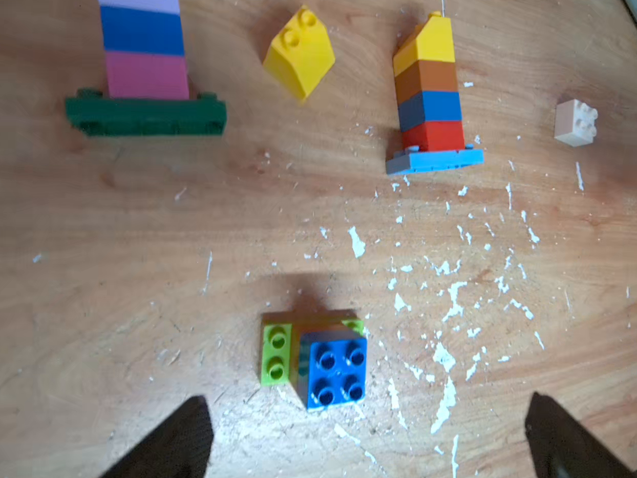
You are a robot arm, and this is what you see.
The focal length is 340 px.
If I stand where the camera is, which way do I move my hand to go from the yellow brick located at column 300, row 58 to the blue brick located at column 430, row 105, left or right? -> right
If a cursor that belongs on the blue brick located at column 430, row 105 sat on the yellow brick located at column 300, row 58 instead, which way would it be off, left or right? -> left
